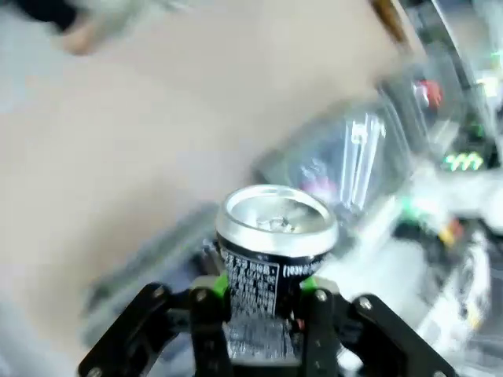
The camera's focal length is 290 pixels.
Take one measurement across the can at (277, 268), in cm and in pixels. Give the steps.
Physical span ≈ 5.8 cm
Endpoints: (277, 185), (277, 316)
Span in the image = 316 - 185 = 131 px
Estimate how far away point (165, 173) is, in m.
0.43
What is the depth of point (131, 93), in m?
0.40
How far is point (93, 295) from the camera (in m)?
0.39
